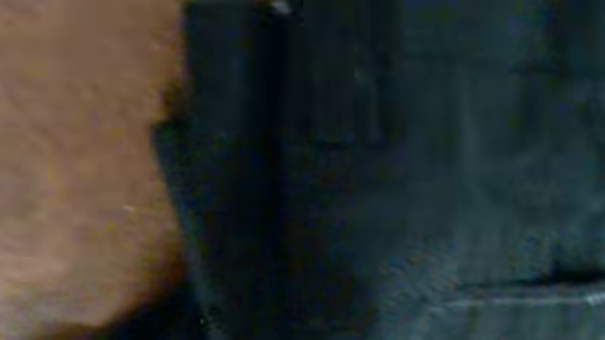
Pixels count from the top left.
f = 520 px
What's the distance from my viewpoint to the spot at pixel [28, 185] (inches)? Answer: approximately 4.6 inches
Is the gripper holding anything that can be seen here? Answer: No gripper fingers are clearly visible, so I can't tell whether it is holding anything.
What is the direct line distance between the spot @ [2, 132] and the spot at pixel [0, 93] (inches)? Answer: approximately 0.3 inches
how far away is the spot at pixel [52, 276] from the camera in this shot
Use inches. Answer: approximately 4.8 inches
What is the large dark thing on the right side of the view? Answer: It looks like a piece of dark fabric, possibly a garment, though the image is too blurry to be certain.
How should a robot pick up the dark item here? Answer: It looks soft, so pinch a fold or loose edge gently and lift slowly to avoid snagging it.
